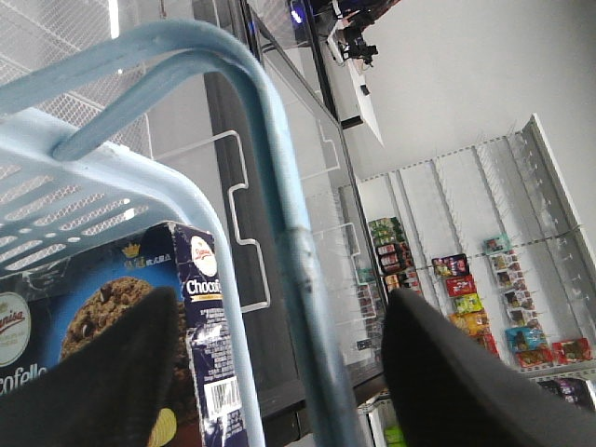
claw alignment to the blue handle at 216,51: left: 19 mm and up: 64 mm
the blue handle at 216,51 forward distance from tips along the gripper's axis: 31 mm
